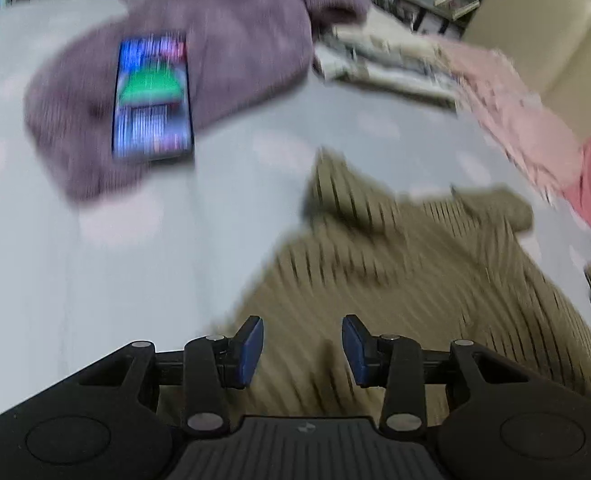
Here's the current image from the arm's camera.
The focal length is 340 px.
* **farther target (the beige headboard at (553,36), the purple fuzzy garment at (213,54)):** The beige headboard.
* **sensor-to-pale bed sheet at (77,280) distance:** 186 mm.
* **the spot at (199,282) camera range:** 216 mm.
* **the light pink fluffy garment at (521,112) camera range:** 564 mm.
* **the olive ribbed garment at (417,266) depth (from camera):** 263 mm.
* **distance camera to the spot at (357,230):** 259 mm.
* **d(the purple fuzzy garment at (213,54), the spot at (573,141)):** 780 mm.
